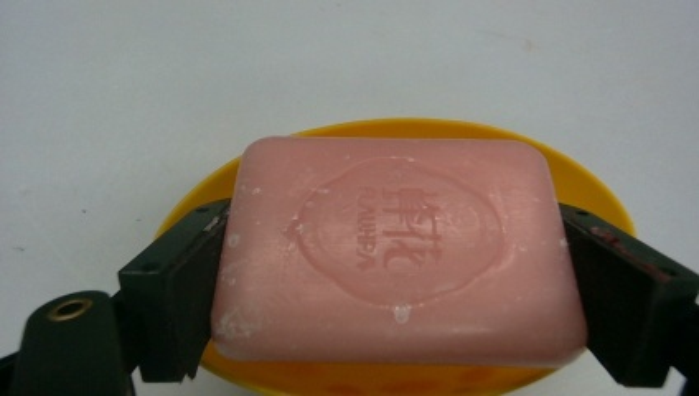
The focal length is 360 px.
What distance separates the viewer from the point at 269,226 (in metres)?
0.08

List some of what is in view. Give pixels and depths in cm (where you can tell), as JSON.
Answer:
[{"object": "pink soap", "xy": [396, 251], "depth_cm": 7.4}, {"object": "yellow dish", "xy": [595, 193]}]

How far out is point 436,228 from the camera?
0.08 m

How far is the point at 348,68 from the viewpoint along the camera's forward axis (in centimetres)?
18.9

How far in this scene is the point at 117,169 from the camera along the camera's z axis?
0.16 metres

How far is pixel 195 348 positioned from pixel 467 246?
5.9cm

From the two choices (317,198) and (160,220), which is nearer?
(317,198)

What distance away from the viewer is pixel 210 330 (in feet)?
0.24

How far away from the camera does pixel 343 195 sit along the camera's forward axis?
0.263ft

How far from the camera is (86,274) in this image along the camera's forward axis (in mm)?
142

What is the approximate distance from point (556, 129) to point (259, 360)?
0.569 ft

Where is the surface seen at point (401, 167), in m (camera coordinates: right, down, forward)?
(0.012, -0.007, 0.083)

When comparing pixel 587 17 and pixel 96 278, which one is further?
pixel 587 17

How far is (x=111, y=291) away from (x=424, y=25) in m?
0.20

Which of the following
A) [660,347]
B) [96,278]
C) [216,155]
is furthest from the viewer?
[216,155]

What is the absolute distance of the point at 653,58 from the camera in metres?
0.20

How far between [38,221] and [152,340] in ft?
0.42

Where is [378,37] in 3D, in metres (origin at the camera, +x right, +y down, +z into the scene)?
(0.016, -0.090, 0.198)
